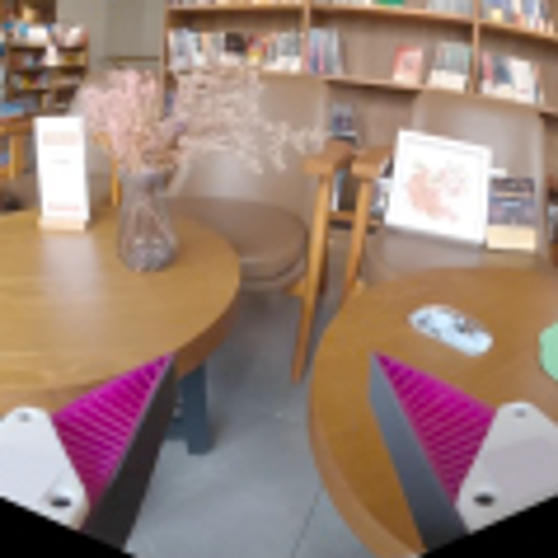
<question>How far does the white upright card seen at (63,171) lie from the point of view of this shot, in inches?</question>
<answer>about 26.8 in</answer>
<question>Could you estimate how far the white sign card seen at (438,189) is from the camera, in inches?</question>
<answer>about 42.8 in</answer>
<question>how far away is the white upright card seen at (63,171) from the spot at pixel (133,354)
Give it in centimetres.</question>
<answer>about 45.2 cm</answer>
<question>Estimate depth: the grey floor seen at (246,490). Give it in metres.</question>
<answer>about 0.834 m</answer>
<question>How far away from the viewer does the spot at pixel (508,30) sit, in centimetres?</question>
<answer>about 155.9 cm</answer>
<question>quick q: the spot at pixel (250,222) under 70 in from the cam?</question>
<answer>yep</answer>
